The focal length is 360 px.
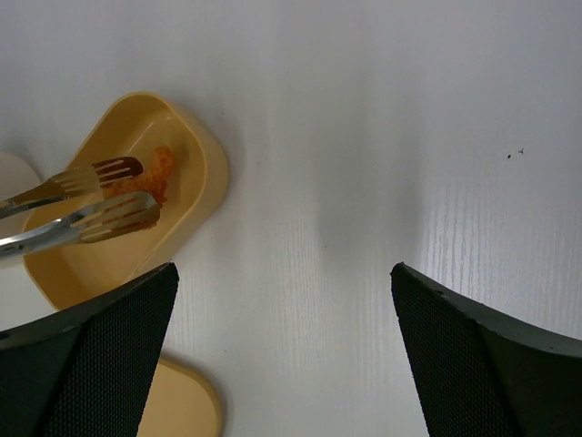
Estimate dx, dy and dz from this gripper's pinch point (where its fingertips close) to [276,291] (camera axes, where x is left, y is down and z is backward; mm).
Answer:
(7, 34, -128)

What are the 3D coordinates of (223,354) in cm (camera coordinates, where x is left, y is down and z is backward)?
(5.6, 11.0, -29.3)

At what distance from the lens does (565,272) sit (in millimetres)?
224

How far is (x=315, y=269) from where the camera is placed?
0.27 meters

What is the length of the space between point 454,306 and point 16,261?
0.38 meters

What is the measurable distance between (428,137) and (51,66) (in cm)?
33.6

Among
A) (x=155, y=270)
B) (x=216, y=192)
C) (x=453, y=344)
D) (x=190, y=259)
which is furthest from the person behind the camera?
(x=190, y=259)

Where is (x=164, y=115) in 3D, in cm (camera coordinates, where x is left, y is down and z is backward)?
(10.3, -8.6, -28.8)

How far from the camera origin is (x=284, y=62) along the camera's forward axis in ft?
0.87

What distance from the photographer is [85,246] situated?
1.056 feet

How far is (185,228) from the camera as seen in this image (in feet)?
0.87

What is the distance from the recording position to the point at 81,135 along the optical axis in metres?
0.32

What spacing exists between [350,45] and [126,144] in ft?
0.64

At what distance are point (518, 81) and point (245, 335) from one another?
26.4 centimetres

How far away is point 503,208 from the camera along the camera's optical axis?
0.759 ft

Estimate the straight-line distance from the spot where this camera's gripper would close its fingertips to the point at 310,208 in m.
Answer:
0.12

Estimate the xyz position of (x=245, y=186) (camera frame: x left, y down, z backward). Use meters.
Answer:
(0.036, -0.028, -0.279)

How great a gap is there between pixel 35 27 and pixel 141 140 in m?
0.16

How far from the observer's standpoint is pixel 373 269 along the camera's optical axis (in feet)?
0.84

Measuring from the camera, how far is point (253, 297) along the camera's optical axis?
28.3 centimetres

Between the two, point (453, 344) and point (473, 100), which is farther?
point (473, 100)

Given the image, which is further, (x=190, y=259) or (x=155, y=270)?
(x=190, y=259)

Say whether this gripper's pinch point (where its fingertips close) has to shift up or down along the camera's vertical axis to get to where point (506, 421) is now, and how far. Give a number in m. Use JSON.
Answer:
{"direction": "down", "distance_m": 0.021}

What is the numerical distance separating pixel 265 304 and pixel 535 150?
8.43 inches

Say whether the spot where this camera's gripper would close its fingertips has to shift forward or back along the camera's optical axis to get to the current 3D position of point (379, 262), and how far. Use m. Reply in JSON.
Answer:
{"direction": "forward", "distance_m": 0.106}

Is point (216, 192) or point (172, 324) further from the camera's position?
point (172, 324)

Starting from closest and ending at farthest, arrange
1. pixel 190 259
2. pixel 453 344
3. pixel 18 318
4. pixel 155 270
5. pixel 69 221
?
pixel 453 344
pixel 155 270
pixel 69 221
pixel 190 259
pixel 18 318
